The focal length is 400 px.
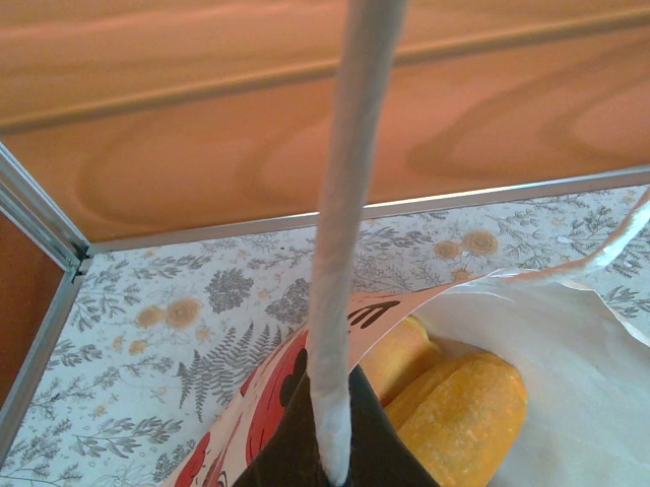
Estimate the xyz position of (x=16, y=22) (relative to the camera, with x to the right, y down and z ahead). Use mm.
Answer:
(-287, -205, 366)

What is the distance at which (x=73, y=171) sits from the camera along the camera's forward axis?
49.6 centimetres

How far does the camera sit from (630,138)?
0.497 m

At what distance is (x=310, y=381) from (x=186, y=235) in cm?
50.9

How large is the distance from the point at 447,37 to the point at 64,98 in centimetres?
41.0

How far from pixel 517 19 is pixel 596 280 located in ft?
0.916

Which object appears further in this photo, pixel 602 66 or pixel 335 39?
pixel 602 66

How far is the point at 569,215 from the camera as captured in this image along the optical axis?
1.553 feet

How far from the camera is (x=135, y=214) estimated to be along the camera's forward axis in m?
0.555

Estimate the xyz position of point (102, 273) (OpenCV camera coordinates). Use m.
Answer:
(-0.294, 0.041, 0.517)

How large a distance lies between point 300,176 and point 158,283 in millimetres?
224

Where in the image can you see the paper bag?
(569, 355)

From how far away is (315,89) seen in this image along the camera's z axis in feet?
1.424

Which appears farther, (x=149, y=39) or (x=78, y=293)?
(x=78, y=293)

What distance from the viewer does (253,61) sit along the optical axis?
40.7cm

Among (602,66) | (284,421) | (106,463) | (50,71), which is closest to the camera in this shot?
(284,421)

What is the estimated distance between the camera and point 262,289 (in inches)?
18.31

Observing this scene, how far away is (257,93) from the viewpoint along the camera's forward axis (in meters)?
0.433
